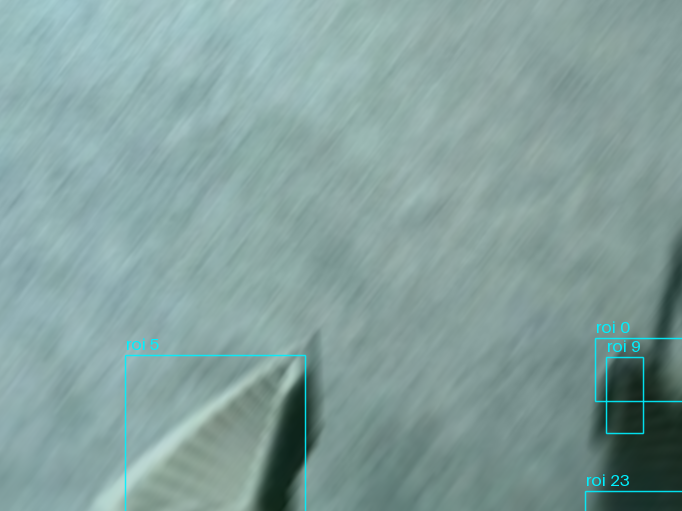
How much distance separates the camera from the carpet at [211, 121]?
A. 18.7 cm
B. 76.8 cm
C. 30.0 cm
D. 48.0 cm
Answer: A.
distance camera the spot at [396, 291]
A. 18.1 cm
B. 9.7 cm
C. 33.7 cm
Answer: A.
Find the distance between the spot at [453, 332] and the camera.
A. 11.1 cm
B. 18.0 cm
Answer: B.
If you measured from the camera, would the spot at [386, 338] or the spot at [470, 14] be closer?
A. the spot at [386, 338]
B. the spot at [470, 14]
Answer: A.
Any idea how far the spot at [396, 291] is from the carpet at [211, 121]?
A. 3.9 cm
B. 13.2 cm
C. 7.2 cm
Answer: C.
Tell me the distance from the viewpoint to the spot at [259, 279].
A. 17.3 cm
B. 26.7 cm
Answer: A.
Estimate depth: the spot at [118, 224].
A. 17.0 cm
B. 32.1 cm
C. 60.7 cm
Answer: A.
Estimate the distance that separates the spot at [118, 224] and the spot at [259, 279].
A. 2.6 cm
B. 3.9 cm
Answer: B.
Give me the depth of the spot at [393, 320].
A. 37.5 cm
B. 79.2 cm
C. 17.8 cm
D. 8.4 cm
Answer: C.
